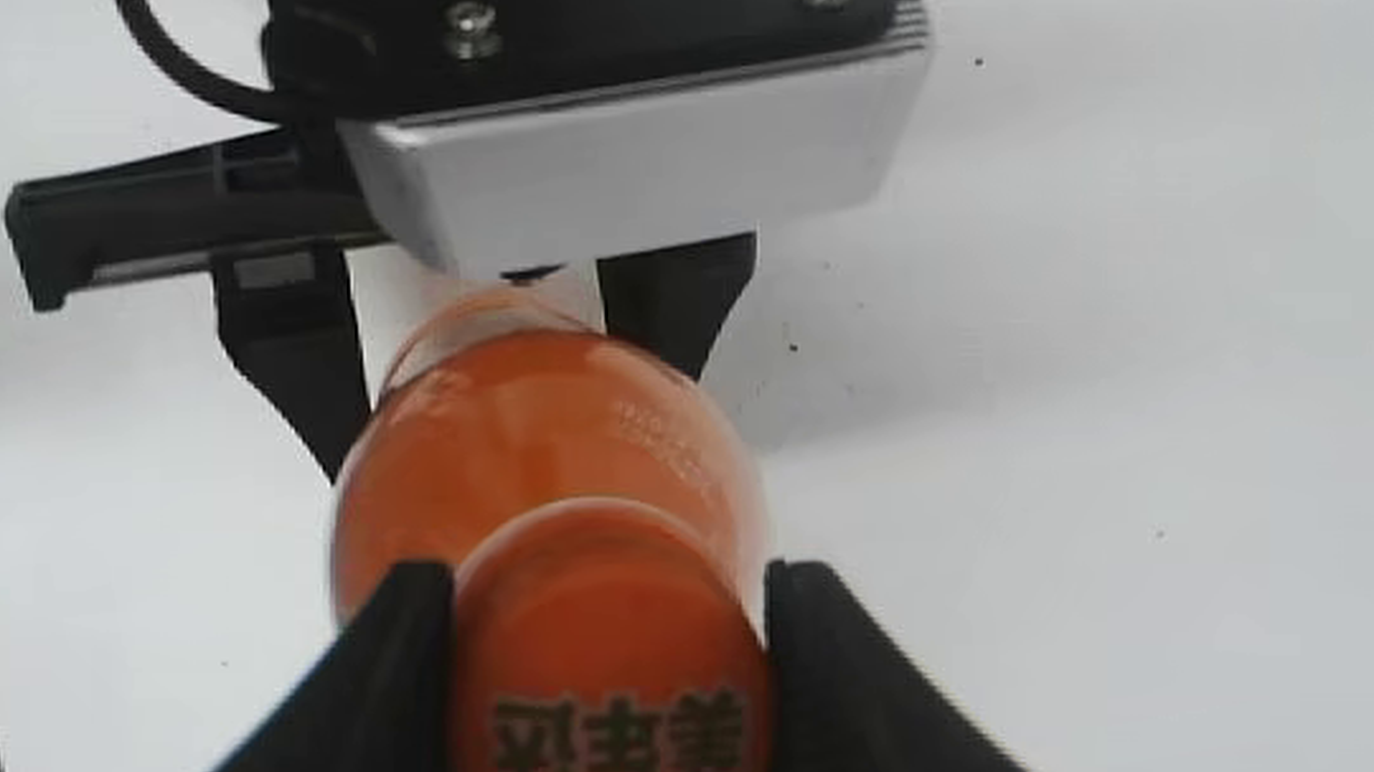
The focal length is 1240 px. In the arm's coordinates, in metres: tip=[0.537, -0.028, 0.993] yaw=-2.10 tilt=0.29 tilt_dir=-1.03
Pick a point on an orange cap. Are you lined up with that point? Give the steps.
Orange cap: pixel (608, 725)
Going straight down, the gripper lands at: (614, 657)
Error right in the picture ≈ -0.002 m
Error up in the picture ≈ -0.002 m
Picture right, in the arm's axes = (cos(yaw), sin(yaw)) = (cos(-2.10), sin(-2.10)) = (-0.505, -0.863)
Picture up, in the arm's axes = (-sin(yaw), cos(yaw)) = (0.863, -0.505)
Move = error right · picture right + error up · picture up = -0.002 · (-0.505, -0.863) + (-0.002) · (0.863, -0.505) = (-0.001, 0.003) m
Target = tip + move = (0.537, -0.028) + (-0.001, 0.003) = (0.536, -0.025) m
Length of the move = √((-0.001)² + 0.003²) = 0.003 m
Lined up (within 0.02 m)? 0.003 < 0.02, so yes
